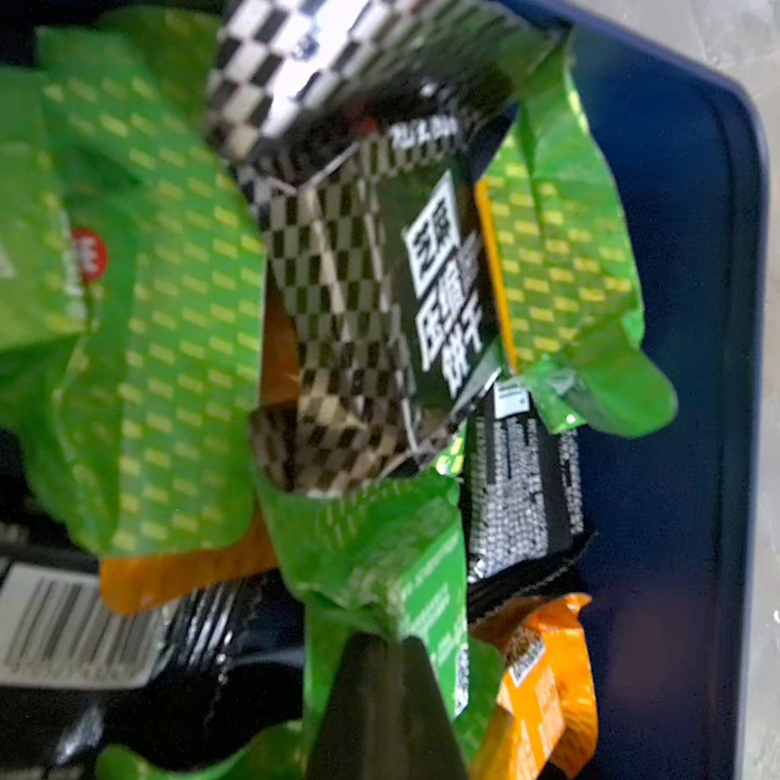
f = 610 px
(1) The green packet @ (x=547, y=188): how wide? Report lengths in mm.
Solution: 23 millimeters
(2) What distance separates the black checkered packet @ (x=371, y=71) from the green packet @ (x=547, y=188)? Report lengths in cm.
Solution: 3.6 centimeters
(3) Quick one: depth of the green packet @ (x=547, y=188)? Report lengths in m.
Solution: 0.098 meters
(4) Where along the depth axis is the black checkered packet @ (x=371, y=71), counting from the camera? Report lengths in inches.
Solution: 3.1 inches
